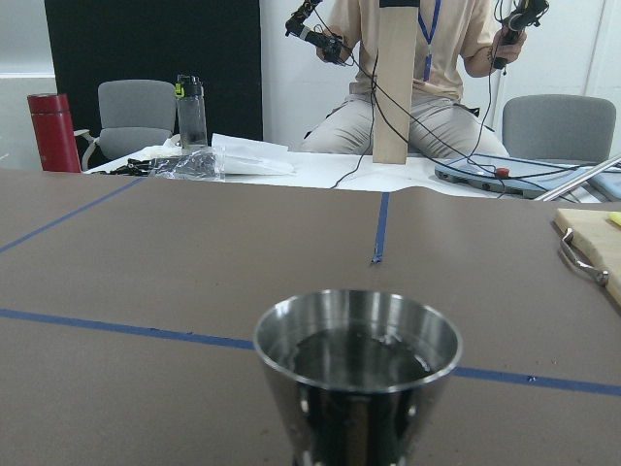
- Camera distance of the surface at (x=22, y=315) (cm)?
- around 37.4 cm
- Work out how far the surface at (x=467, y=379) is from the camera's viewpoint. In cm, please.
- around 30.5 cm
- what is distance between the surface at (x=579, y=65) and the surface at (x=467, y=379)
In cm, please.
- around 252.1 cm
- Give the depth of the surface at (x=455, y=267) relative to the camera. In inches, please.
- around 18.0 in
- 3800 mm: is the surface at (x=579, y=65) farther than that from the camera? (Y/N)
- N
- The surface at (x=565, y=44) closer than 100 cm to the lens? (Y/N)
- N
